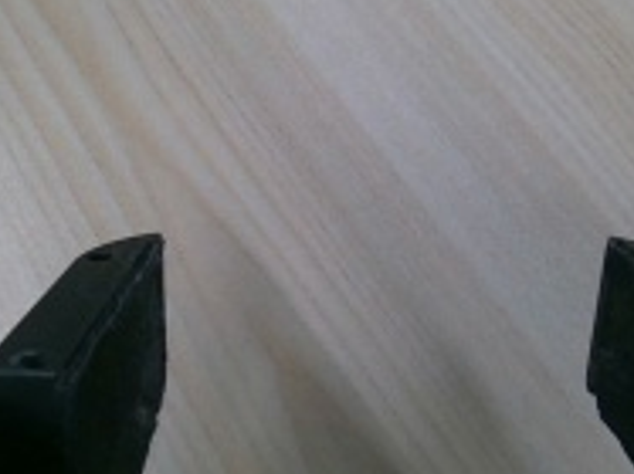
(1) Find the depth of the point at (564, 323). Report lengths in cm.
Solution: 13.7cm
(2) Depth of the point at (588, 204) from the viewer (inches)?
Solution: 5.7in
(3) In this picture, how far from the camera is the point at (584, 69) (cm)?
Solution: 15.2cm
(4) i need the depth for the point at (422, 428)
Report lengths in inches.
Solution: 5.2in
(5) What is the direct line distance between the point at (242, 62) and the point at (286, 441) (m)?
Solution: 0.076m
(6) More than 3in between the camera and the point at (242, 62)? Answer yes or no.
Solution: yes
